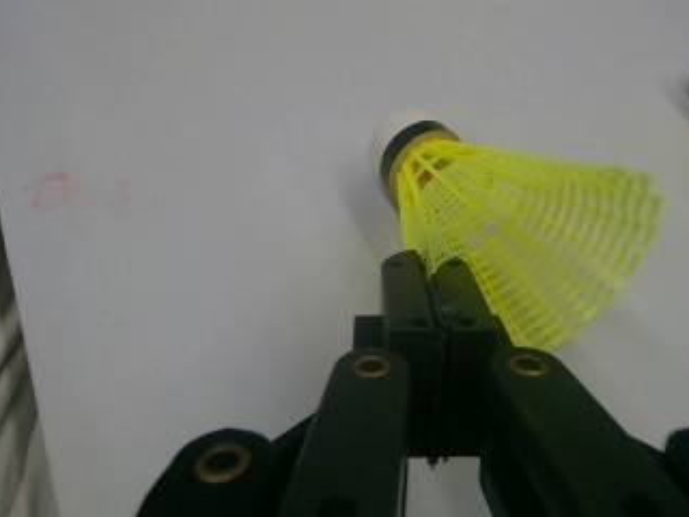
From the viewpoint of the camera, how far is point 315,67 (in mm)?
190

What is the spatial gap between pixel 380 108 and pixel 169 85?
8.1cm

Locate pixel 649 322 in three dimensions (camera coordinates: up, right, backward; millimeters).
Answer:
(-19, 90, -132)

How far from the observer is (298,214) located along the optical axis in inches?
5.94

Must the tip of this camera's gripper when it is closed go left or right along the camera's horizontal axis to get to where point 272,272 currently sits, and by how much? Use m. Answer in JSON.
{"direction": "left", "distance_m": 0.038}

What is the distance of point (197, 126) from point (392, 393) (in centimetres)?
13.9

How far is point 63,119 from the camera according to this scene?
0.173 m

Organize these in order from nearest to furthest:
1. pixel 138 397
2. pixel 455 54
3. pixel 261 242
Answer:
pixel 138 397
pixel 261 242
pixel 455 54

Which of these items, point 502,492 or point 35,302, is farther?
point 35,302

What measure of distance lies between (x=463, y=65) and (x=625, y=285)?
0.113 m

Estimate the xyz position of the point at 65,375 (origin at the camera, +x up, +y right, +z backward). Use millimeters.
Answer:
(-30, -71, -124)

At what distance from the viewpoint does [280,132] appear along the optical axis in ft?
0.559

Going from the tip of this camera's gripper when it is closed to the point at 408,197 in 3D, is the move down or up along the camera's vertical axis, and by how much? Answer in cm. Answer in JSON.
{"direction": "up", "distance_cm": 2.3}

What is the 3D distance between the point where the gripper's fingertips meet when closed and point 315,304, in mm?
35

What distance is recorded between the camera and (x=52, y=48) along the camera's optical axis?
0.194 metres

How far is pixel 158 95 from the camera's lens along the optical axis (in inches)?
7.09

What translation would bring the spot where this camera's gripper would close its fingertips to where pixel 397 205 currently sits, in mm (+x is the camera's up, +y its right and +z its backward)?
(23, -1, -34)

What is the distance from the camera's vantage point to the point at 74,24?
202 mm

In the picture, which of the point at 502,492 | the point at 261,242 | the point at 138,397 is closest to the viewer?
the point at 502,492

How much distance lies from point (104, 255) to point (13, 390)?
4.3 centimetres

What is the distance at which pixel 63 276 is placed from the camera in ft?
0.459

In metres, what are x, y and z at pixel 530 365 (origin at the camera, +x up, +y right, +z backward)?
(-0.016, 0.028, -0.069)

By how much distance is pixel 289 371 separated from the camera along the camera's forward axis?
0.407 ft

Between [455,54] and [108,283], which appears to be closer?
[108,283]

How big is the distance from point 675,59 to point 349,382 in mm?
231

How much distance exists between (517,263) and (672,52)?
0.161 m

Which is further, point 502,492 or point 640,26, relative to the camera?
point 640,26
